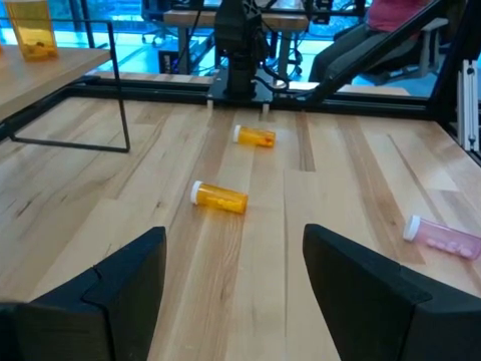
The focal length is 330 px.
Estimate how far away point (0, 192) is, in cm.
40.6
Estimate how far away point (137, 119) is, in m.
0.589
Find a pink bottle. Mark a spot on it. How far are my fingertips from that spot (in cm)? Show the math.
Where the fingertips would meet: pixel (234, 240), depth ≈ 11.0 cm
Pink bottle: pixel (425, 232), depth ≈ 32.4 cm
Ahead = object depth - fingertip depth = 32.4 - 11.0 = 21.4 cm
Right of the fingertips ≈ 21.2 cm
Down from the fingertips ≈ 3.0 cm
Straight-line distance = √(ahead² + right² + down²) = √(21.4² + 21.2² + 3.0²) = 30.3 cm
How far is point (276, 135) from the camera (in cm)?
53.6
